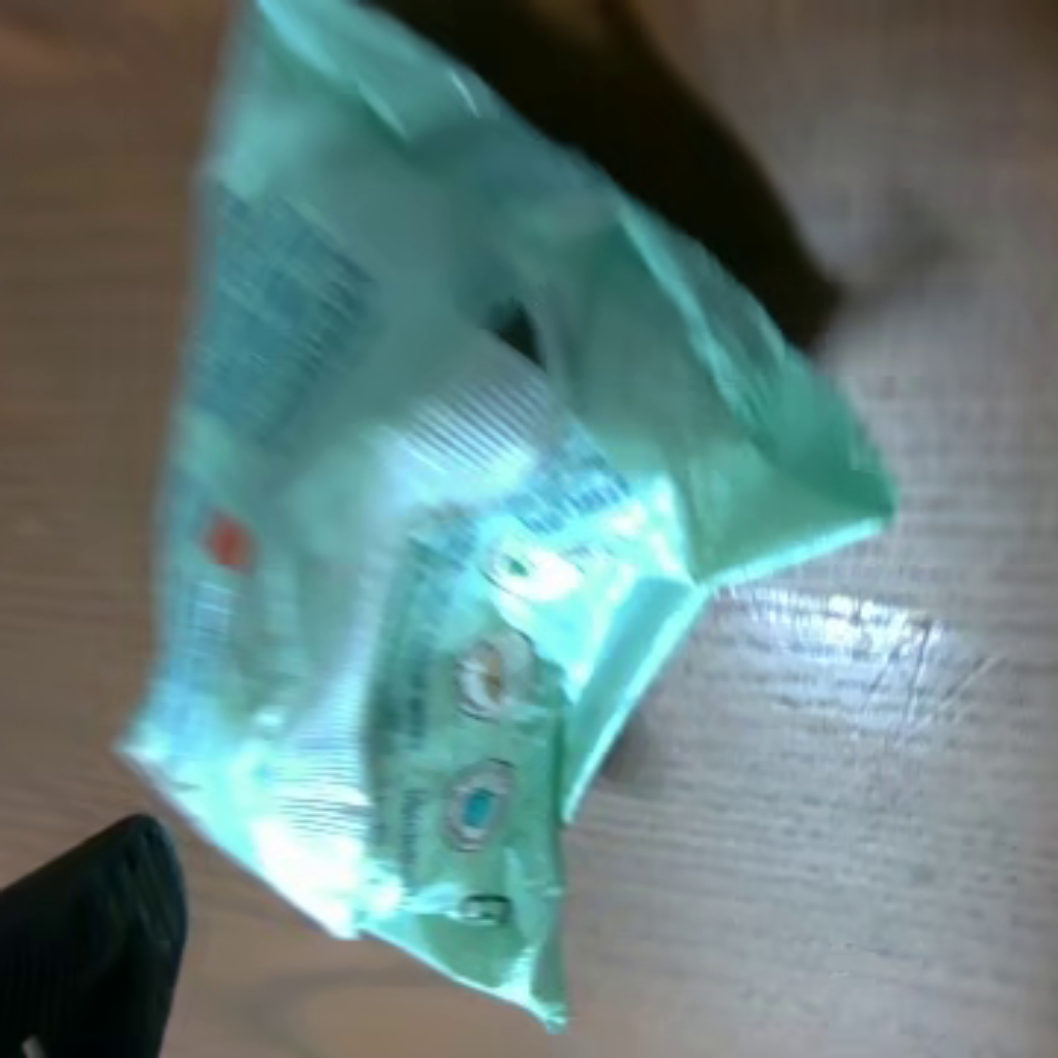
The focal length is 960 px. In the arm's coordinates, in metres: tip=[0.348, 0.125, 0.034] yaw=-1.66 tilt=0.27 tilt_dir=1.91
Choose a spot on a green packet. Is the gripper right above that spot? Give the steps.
Green packet: pixel (512, 439)
Spot straight below the gripper: (715, 609)
Gap right in the image ≈ -0.012 m
Gap up in the image ≈ 0.043 m
Image right, in the arm's axes = (cos(yaw), sin(yaw)) = (cos(-1.66), sin(-1.66)) = (-0.089, -0.996)
Image up, in the arm's axes = (-sin(yaw), cos(yaw)) = (0.996, -0.089)
Move = gap right × image right + gap up × image up = -0.012 × (-0.089, -0.996) + 0.043 × (0.996, -0.089) = (0.044, 0.008) m
New position = tip + move = (0.348, 0.125) + (0.044, 0.008) = (0.392, 0.133) m
Distance to move = √(0.044² + 0.008²) = 0.045 m
Lined up (within 0.02 m)? 0.045 ≥ 0.02, so no
